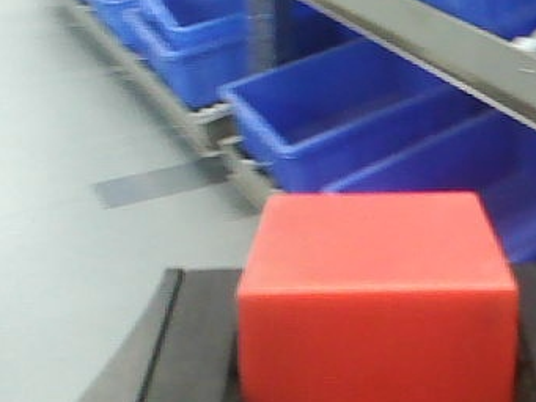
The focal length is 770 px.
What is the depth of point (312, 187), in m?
1.505
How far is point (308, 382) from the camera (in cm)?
9.2
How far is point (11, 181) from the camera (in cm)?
203.0
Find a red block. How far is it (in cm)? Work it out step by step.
Position in the image: (379, 299)
Edge pixels: (239, 352), (514, 352)
Apparent size = 514 − 239 = 275 px
Physical size ≈ 3.3 cm
Distance = focal length × physical size ÷ apparent size = 770 × 3.3 ÷ 275 = 9.2 cm
